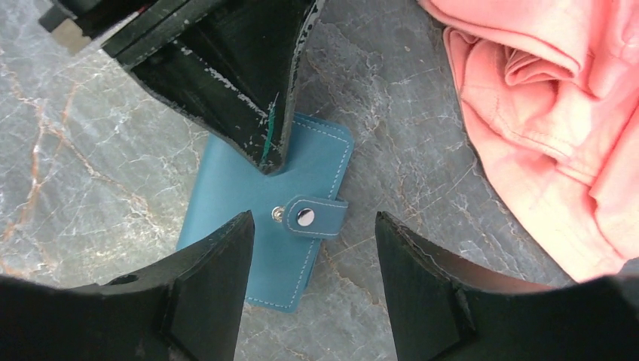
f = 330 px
<question>Please estimate how far the round button at (307, 214) lies ahead of the gripper tips along its pointing axis. Use cm.</question>
<answer>1.0 centimetres</answer>
<question>What's the lateral misalignment of the round button at (307, 214) relative to the jaws, in cm?</question>
<answer>0.4 centimetres to the left</answer>
